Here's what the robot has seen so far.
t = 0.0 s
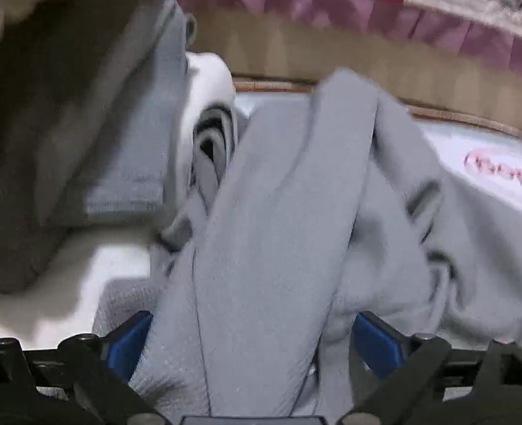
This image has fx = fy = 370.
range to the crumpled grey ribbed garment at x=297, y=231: 6.6 inches
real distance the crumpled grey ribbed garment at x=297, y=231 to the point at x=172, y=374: 3.3 inches
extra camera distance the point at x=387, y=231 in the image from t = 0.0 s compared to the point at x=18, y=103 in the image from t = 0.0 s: 2.3 inches
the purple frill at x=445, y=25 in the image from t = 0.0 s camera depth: 13.2 inches
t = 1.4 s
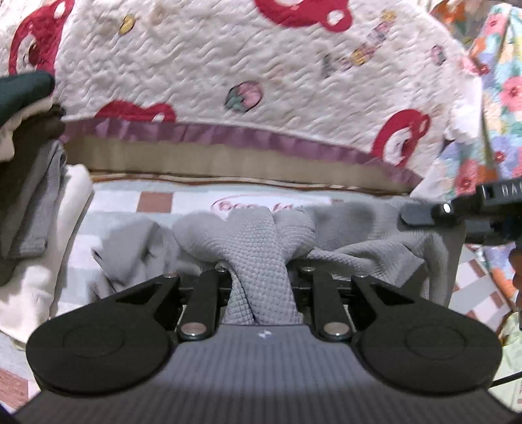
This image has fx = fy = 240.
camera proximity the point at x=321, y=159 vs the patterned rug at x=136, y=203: the patterned rug at x=136, y=203
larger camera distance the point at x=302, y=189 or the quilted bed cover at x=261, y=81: the point at x=302, y=189
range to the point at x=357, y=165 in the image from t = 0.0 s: 8.2 inches
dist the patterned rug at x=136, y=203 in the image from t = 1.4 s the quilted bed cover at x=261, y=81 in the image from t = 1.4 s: 13.1 inches
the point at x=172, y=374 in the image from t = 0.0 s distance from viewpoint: 4.4 inches
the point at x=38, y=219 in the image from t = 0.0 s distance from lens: 5.4 inches
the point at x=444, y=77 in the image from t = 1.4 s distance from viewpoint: 19.1 inches
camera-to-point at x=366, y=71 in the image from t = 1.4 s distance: 17.9 inches
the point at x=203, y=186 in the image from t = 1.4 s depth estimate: 20.3 inches
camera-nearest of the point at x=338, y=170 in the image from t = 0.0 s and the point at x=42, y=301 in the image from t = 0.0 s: the point at x=42, y=301 in the image from t = 0.0 s
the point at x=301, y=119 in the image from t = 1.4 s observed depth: 19.7 inches
